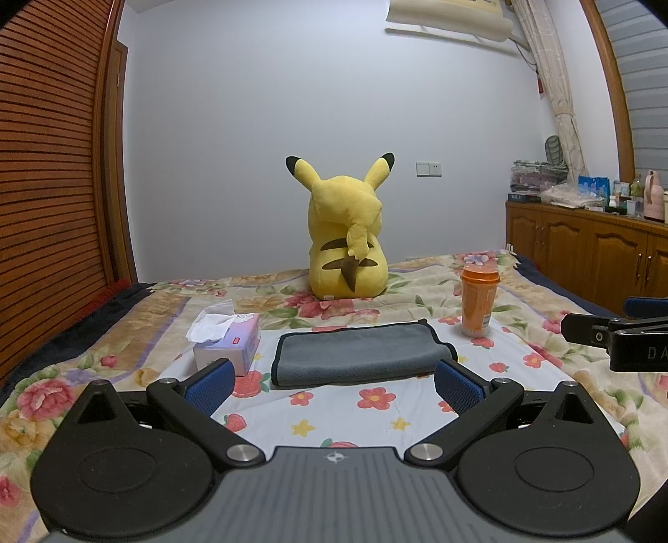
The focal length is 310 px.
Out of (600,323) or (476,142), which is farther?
(476,142)

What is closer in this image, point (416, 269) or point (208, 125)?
point (416, 269)

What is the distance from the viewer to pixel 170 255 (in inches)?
70.68

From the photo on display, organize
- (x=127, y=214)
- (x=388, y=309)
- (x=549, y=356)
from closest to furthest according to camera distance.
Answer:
(x=549, y=356) → (x=388, y=309) → (x=127, y=214)

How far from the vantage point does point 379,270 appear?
0.89 meters

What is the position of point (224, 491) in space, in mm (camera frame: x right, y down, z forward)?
(-21, 38, 46)

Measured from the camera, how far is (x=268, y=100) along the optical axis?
1.58 meters

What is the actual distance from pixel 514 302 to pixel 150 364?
91.0 cm

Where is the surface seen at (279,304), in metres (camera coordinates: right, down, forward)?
(-0.170, 0.042, 0.890)

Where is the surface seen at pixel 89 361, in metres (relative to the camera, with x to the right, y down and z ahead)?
(-0.511, 0.148, 0.473)

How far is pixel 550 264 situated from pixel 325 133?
1.53m

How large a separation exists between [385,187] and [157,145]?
1480 mm

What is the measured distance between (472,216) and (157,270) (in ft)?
7.00

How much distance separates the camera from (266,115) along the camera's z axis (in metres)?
1.61

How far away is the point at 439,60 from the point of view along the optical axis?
1.57m

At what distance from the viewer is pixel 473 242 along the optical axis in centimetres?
195.2

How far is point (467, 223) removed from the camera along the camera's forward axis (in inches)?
75.27

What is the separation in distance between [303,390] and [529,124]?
2345 mm

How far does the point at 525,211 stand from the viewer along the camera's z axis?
1670 millimetres

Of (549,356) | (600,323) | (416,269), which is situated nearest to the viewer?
(600,323)

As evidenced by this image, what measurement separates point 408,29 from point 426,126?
747mm

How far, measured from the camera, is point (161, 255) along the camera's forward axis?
179.0cm

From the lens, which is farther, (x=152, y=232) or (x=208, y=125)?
(x=152, y=232)
